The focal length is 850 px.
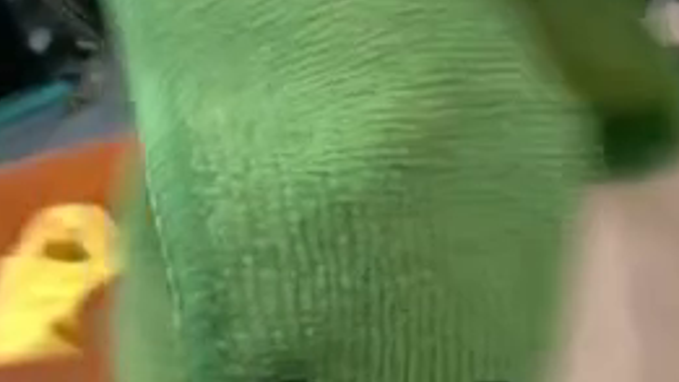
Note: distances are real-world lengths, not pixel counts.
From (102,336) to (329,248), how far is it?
15.36 inches

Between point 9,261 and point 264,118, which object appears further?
point 9,261

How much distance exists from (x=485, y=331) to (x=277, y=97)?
0.05 metres

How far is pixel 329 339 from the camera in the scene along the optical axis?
115 millimetres

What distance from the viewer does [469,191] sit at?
0.12 metres

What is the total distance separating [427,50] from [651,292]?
373mm

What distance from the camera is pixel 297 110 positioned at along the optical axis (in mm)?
126

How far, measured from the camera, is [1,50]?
13.636ft

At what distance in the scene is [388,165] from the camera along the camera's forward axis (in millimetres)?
120

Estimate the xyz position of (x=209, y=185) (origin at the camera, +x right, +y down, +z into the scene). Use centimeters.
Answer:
(-1.9, -0.1, 12.3)

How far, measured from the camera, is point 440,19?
5.14 inches

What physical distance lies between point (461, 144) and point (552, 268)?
0.083 ft

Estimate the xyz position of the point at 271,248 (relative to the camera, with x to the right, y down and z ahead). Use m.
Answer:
(-0.009, 0.008, 0.117)

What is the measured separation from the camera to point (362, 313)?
0.12m

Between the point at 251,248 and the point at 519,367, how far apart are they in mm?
44

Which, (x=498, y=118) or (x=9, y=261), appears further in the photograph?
(x=9, y=261)

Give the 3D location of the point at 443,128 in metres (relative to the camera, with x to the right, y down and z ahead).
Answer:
(0.015, -0.009, 0.124)

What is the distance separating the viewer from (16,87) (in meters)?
4.24

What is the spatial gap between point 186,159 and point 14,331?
447 millimetres

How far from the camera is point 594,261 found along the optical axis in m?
0.50
